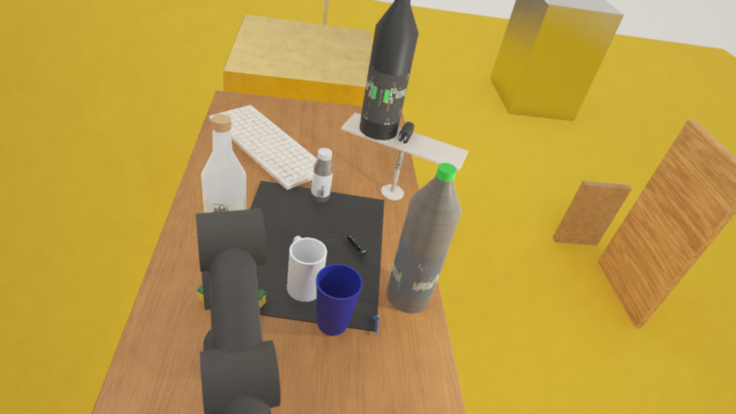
The keyboard seen at (270,147) lies at roughly 1.27 m from the camera.
The charger seen at (406,132) lies at roughly 1.09 m from the camera.
The point at (213,209) lies at roughly 0.89 m from the camera.
